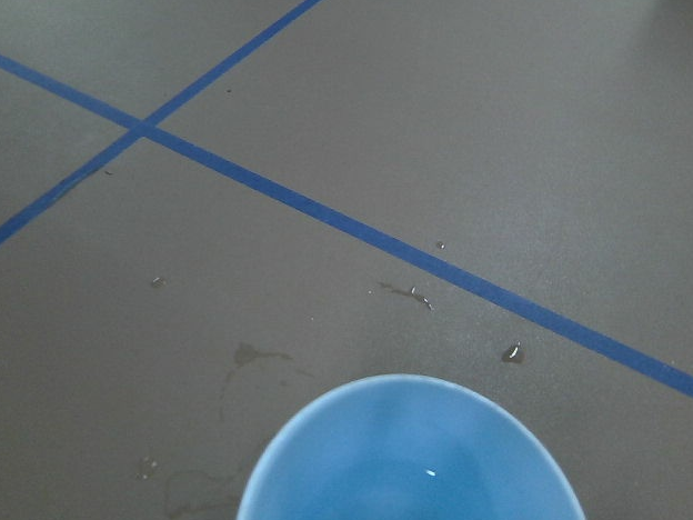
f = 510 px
(1) The point at 157,386 and the point at 29,359: distance, in m? Number only.
Solution: 0.058
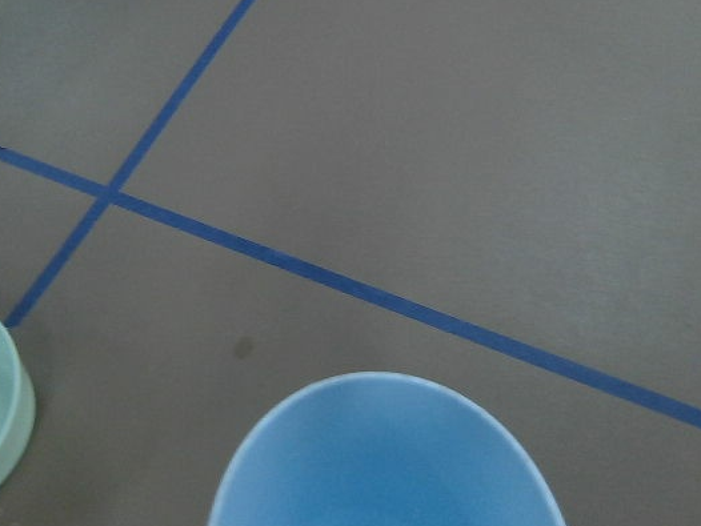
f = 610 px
(2) The point at 139,123 and the point at 516,380: distance, in m? Number only.
Solution: 0.304
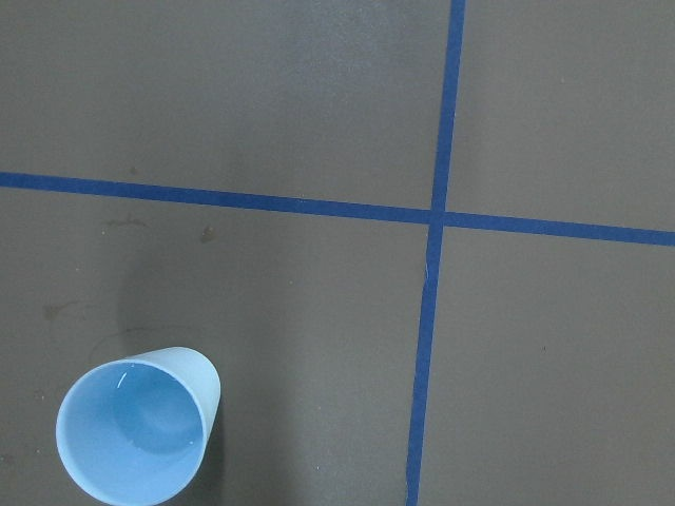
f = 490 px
(3) The point at 397,144 and the point at 557,285: distance, in m? Number only.
Solution: 0.146
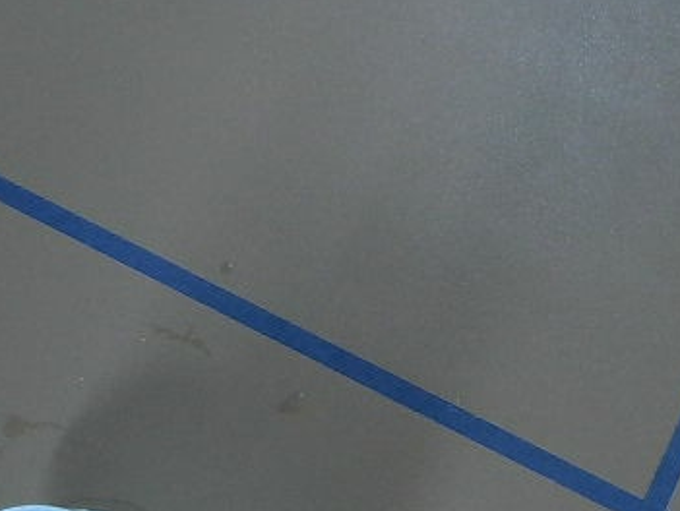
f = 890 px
(4) The point at 206,477 and the point at 450,283: distance, in m? Number only.
Solution: 0.132
